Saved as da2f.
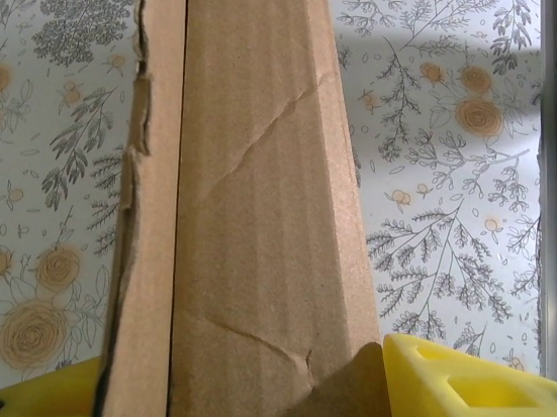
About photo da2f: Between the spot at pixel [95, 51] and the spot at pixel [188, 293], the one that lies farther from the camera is the spot at pixel [95, 51].
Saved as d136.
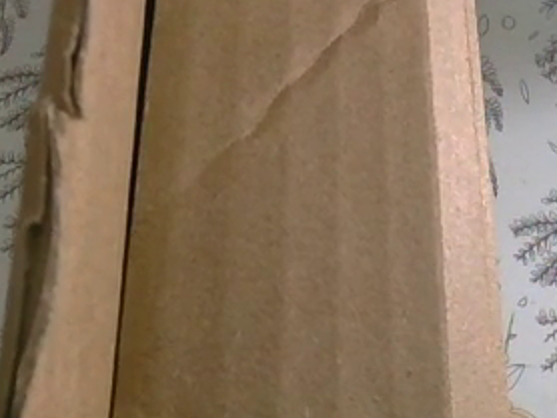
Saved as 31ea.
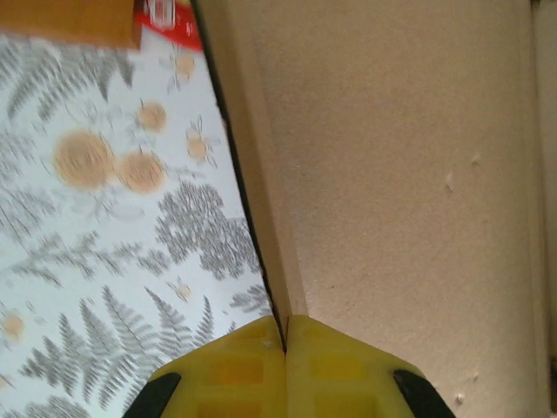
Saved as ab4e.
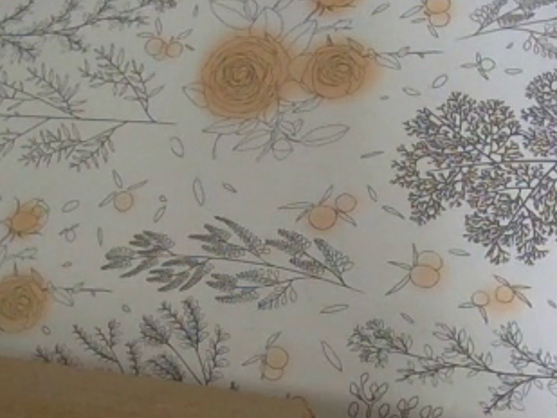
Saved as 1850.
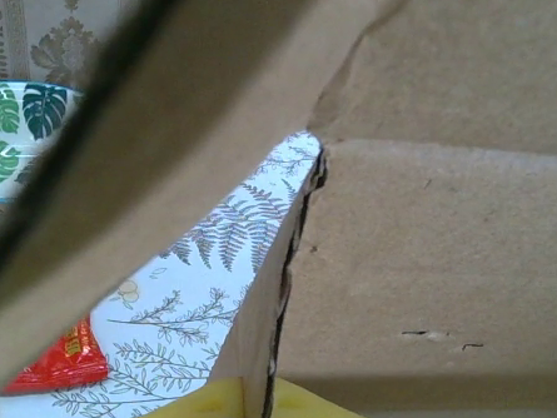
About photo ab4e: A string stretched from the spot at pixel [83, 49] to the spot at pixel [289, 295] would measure 0.162 m.
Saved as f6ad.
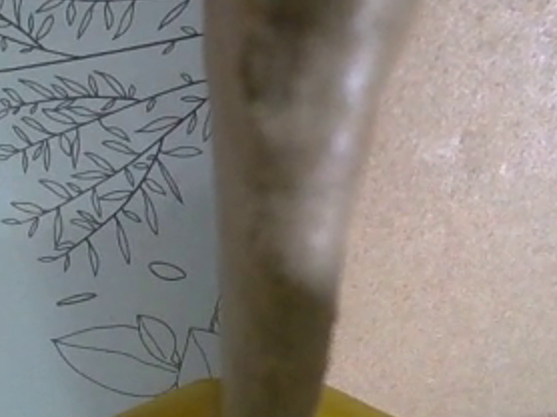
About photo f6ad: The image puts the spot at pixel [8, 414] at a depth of 0.159 m.
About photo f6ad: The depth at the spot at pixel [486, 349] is 0.160 m.
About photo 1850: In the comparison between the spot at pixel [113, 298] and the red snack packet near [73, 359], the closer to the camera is the red snack packet near [73, 359].
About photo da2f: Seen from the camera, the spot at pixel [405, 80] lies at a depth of 0.336 m.
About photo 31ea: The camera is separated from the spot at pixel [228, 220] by 0.245 m.
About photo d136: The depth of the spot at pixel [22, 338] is 0.065 m.
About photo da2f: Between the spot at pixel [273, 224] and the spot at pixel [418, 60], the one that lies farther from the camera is the spot at pixel [418, 60].
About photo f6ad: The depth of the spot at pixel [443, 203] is 0.153 m.
